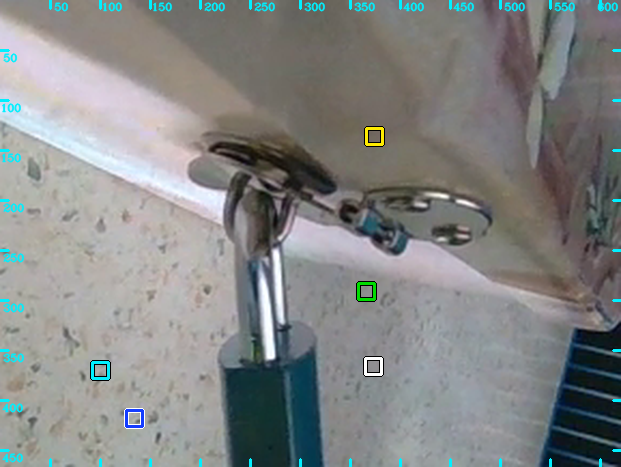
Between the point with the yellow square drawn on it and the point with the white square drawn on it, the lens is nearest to the point with the yellow square drawn on it.
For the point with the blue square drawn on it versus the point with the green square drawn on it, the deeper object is the point with the green square drawn on it.
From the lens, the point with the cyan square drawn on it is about 16.7 cm away.
